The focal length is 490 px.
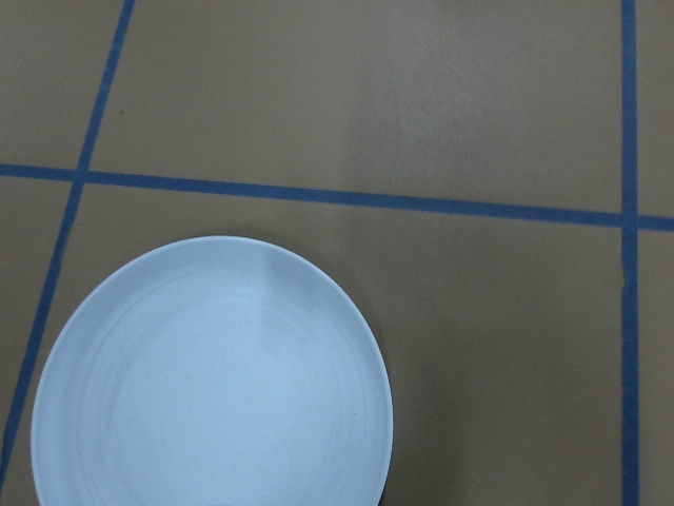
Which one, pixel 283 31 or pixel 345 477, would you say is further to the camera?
pixel 283 31

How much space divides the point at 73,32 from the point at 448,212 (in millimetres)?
352

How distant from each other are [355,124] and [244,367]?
0.192 metres

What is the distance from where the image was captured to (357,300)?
1.097ft

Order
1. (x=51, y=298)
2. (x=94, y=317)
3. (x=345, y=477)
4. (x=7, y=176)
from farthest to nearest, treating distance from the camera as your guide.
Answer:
(x=7, y=176) → (x=51, y=298) → (x=94, y=317) → (x=345, y=477)

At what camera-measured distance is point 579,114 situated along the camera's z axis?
34.8cm

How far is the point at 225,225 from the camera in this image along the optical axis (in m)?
0.358

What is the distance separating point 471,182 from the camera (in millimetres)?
345

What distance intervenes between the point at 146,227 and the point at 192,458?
0.167 m

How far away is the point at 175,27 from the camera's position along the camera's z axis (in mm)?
405

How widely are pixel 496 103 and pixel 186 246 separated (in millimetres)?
243

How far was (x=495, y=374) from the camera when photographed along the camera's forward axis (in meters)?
0.313

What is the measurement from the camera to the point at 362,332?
0.305 m

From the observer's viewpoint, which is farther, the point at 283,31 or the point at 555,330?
the point at 283,31

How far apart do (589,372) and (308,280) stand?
0.617ft

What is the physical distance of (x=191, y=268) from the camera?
33.4cm

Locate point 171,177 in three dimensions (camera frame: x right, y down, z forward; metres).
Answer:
(-0.128, -0.056, 0.372)

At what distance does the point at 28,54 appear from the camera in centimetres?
41.7

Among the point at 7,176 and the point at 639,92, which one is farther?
the point at 7,176

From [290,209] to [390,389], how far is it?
14.6cm

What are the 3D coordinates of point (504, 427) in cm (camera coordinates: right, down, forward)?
(10.5, 11.0, 30.5)

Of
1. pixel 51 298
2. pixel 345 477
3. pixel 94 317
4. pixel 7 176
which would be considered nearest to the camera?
pixel 345 477

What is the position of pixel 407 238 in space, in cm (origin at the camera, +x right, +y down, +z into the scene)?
(4.8, -0.9, 34.1)
